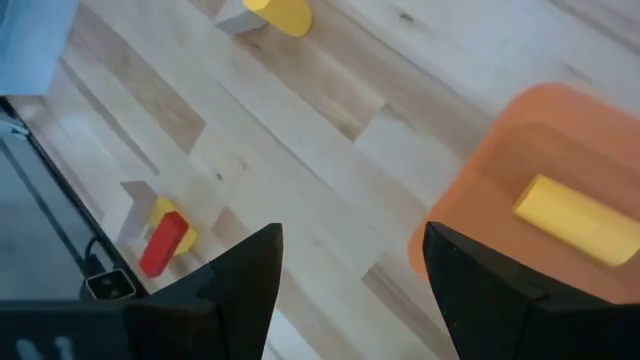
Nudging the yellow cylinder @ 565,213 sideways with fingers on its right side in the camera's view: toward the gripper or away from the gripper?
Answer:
toward the gripper
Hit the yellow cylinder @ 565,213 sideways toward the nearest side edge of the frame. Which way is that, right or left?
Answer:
right
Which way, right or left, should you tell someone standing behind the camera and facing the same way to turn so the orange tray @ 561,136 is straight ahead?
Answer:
right
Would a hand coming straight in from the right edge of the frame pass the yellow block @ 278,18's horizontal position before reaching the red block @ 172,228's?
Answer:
yes
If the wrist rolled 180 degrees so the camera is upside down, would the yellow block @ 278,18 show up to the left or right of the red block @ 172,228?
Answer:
left
